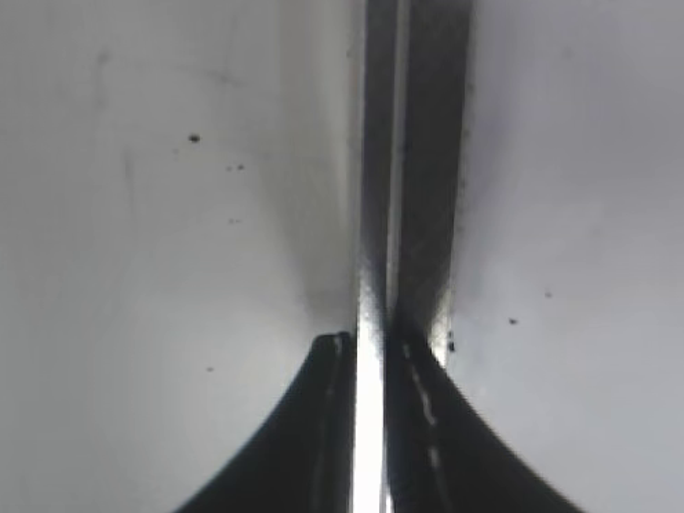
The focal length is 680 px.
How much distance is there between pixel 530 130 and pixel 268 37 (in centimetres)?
4.7

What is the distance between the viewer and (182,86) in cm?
11.3

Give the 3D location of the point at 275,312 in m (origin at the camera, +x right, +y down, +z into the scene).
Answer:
(-0.013, 0.011, 0.132)

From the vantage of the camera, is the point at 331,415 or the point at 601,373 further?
the point at 601,373

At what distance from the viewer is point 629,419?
0.456 ft

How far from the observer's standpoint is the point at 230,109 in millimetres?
115

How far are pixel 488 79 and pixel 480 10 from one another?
1.1 cm

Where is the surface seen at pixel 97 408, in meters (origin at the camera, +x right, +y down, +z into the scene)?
(-0.050, 0.031, 0.144)

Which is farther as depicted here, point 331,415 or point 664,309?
point 664,309

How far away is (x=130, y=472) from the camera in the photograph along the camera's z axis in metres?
0.152

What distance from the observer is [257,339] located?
0.135 metres

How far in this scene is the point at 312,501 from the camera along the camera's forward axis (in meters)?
0.073

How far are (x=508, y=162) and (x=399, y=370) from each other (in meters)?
0.041

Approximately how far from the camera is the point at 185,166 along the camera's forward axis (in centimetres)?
11.9

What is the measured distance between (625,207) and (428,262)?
36 millimetres

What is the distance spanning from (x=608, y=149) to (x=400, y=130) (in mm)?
36

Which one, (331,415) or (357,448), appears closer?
(331,415)

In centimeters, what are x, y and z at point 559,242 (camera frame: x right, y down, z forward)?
(3.9, -0.3, 12.2)

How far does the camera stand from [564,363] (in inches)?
5.26

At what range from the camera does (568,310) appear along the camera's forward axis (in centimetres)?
12.8

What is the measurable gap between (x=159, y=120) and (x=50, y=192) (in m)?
0.025
